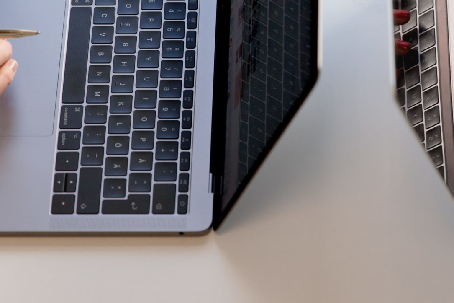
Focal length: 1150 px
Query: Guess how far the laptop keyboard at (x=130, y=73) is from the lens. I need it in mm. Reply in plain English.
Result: The laptop keyboard at (x=130, y=73) is at a depth of 940 mm.
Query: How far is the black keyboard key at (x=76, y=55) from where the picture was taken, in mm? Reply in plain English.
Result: The z-distance from the camera to the black keyboard key at (x=76, y=55) is 945 mm.
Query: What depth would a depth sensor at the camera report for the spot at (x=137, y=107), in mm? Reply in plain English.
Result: In camera coordinates, the spot at (x=137, y=107) has a depth of 928 mm.
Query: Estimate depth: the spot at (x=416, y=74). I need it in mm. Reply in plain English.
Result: Seen from the camera, the spot at (x=416, y=74) lies at a depth of 864 mm.
